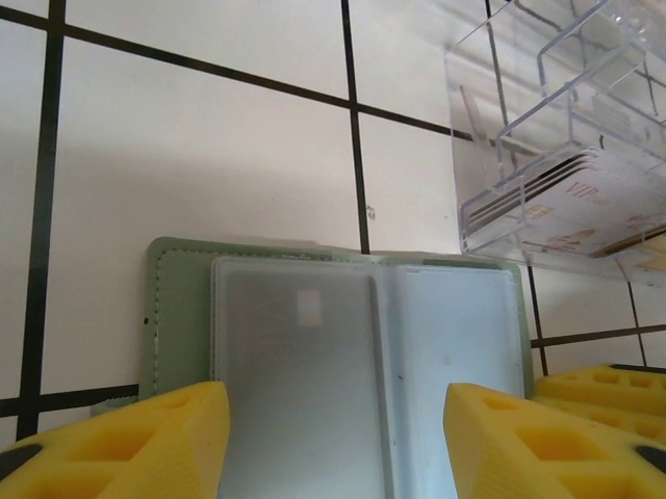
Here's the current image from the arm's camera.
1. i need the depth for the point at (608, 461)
6.1 cm.
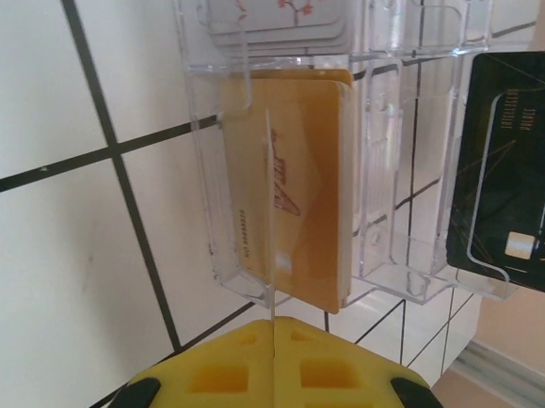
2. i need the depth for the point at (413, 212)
29.1 cm.
